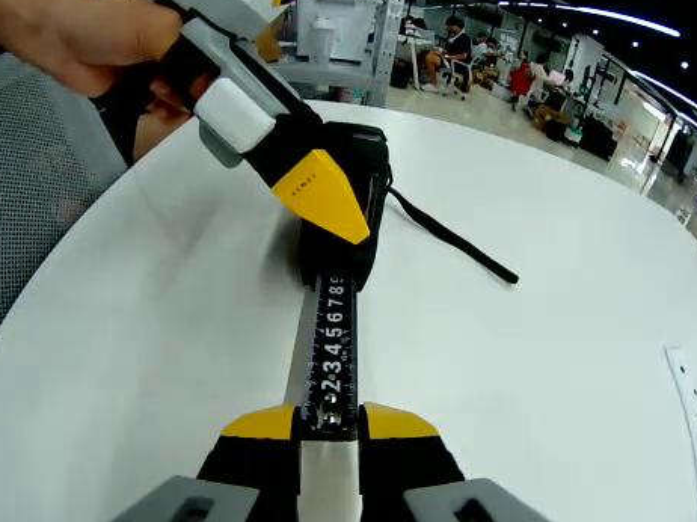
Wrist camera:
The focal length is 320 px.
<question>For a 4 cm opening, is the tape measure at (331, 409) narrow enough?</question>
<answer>yep</answer>
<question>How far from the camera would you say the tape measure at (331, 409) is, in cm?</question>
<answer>11.4 cm</answer>
